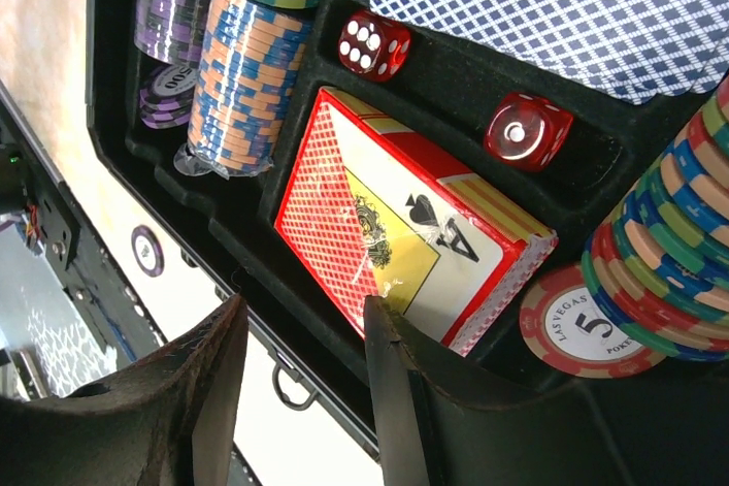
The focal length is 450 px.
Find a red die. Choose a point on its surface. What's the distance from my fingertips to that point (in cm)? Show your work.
Where the fingertips would meet: at (308, 303), depth ≈ 14.9 cm
Red die: at (527, 130), depth ≈ 12.0 cm
Forward = object depth - fingertip depth = 12.0 - 14.9 = -2.9 cm
Right of the fingertips ≈ 6.0 cm
Down from the fingertips ≈ -5.0 cm
Distance = sqrt(forward^2 + right^2 + down^2) = sqrt((-2.9)^2 + 6.0^2 + (-5.0)^2) = 8.3 cm
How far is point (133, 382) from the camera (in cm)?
7.7
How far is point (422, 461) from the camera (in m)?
0.071
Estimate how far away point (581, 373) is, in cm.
13.3
